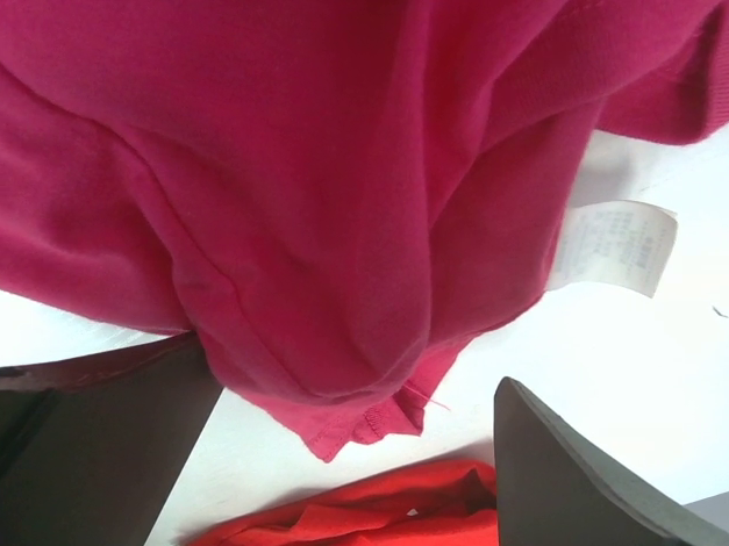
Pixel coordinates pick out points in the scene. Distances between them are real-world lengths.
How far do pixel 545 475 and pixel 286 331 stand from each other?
6.7cm

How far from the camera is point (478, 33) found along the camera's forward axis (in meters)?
0.081

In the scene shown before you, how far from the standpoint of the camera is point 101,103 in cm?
8.6

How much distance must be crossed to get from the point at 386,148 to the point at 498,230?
0.036 m

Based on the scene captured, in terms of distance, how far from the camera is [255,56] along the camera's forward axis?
8.3cm

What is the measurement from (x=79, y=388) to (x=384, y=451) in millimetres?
193

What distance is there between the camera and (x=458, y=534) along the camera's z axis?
23.1cm

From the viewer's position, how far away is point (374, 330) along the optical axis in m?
0.114

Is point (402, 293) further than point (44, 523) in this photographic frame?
Yes

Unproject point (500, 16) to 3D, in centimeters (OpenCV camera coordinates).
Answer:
(2.3, -4.4, 7.9)

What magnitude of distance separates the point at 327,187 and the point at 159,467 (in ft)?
0.221

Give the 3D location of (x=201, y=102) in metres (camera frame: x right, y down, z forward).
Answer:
(-0.030, -0.031, 0.086)

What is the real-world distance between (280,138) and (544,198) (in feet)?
0.194

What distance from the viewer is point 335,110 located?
91 mm

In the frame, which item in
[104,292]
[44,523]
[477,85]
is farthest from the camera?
[104,292]

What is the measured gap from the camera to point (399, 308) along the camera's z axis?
0.110 m

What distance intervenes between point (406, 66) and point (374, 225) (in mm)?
32

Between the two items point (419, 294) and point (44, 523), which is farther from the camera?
point (419, 294)

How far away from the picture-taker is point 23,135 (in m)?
0.092

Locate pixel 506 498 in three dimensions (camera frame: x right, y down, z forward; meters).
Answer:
(0.037, 0.059, 0.119)

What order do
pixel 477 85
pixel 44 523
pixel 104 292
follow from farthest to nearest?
pixel 104 292 → pixel 477 85 → pixel 44 523

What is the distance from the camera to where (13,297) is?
0.134 metres
